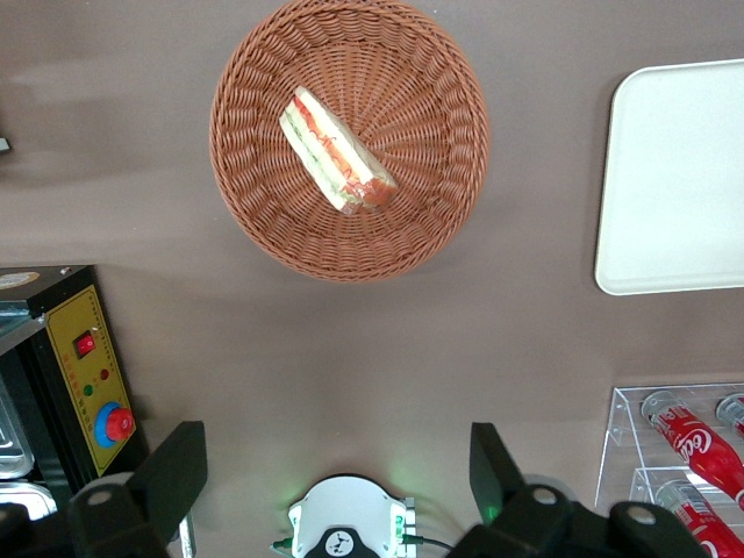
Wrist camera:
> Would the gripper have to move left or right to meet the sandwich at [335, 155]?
Left.
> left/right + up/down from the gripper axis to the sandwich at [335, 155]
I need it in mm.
Left 24mm, up 130mm.
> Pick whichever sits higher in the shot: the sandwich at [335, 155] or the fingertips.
The sandwich at [335, 155].
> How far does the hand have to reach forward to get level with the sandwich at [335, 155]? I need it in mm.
289mm.
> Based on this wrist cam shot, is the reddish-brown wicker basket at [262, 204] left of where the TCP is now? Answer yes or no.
Yes.
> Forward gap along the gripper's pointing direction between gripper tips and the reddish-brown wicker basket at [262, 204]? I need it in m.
0.378m.
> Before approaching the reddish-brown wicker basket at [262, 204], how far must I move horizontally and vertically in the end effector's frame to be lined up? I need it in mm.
Left 117mm, up 85mm.
